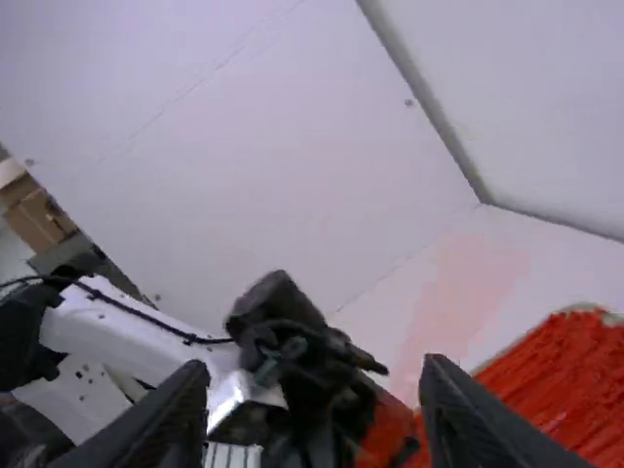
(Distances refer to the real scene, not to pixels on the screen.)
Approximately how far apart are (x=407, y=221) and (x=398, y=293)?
184mm

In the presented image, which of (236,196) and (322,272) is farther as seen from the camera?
(322,272)

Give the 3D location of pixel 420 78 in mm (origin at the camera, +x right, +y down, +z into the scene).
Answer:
(239, -356, 846)

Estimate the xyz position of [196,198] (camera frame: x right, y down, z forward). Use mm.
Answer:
(-256, -88, 839)

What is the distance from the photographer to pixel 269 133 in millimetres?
825

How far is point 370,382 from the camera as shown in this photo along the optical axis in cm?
25.6

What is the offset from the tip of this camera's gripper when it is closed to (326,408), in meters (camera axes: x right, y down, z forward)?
(0.008, 0.077, 0.156)

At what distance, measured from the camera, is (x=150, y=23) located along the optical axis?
749 mm

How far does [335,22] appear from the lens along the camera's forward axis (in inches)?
31.18

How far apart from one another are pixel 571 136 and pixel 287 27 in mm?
565

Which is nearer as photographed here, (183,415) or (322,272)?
(183,415)

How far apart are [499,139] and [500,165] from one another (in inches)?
2.95

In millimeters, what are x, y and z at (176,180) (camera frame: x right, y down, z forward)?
(-294, -125, 825)

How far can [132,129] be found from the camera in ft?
2.588

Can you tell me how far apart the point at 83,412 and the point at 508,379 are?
1.619 feet

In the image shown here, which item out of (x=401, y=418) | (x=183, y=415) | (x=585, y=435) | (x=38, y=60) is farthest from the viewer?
(x=38, y=60)

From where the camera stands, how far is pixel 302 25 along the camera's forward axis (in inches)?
30.89

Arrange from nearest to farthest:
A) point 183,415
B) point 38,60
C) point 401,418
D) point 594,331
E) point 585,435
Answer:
point 183,415 → point 401,418 → point 585,435 → point 594,331 → point 38,60

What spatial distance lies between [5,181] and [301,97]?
263.9cm

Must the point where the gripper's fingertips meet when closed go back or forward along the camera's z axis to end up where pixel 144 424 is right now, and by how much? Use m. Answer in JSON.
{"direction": "back", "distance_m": 0.032}

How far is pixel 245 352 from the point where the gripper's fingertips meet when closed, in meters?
0.162

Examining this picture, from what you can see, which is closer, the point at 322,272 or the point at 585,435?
the point at 585,435

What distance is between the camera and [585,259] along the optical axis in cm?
57.5

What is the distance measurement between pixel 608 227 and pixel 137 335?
2.252ft

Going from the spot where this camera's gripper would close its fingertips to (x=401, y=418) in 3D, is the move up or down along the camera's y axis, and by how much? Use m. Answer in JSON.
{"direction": "down", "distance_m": 0.086}

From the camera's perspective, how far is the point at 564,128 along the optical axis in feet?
1.816

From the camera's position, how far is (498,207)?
878 mm
